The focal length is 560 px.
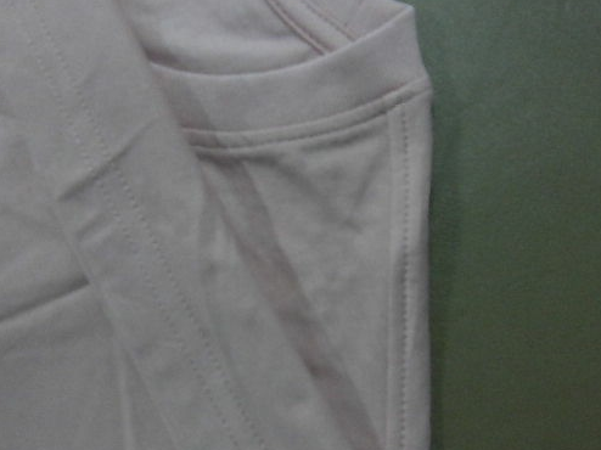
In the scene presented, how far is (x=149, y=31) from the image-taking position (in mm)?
163

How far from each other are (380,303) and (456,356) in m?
0.025

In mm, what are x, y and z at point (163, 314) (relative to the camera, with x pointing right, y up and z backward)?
(-38, -25, -158)

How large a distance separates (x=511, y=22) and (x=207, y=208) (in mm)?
98

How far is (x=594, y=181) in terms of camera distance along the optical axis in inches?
5.74

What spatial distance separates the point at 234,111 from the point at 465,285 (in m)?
0.079

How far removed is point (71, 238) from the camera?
162 millimetres

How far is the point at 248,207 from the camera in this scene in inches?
6.20

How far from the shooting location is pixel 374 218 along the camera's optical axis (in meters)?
0.152

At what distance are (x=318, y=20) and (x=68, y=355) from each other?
0.117 metres

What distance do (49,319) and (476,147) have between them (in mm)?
128

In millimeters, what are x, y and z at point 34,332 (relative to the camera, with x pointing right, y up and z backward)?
(-74, -30, -162)

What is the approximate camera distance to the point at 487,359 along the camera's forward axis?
0.147 m

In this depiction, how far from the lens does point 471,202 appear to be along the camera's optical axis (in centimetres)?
15.0

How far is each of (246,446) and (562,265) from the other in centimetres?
9.8

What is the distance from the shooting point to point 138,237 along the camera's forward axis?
0.525 feet

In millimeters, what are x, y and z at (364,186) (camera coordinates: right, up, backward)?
(17, 10, -153)

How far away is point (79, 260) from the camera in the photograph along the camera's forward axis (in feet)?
0.530
